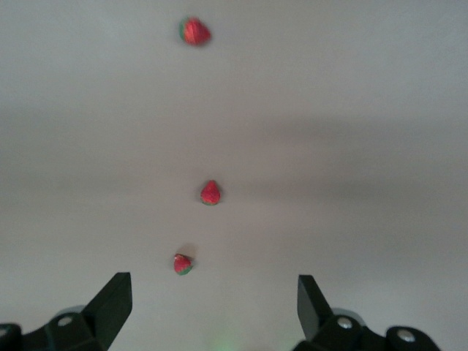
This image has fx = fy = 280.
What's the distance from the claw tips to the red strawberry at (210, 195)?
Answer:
Around 286mm
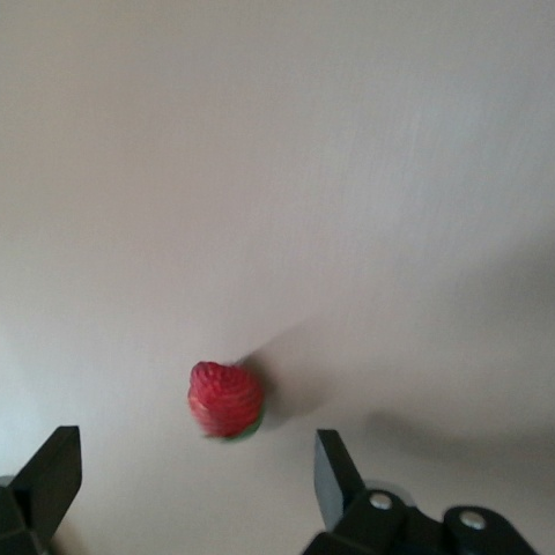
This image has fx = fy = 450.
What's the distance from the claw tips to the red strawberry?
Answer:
Around 29mm
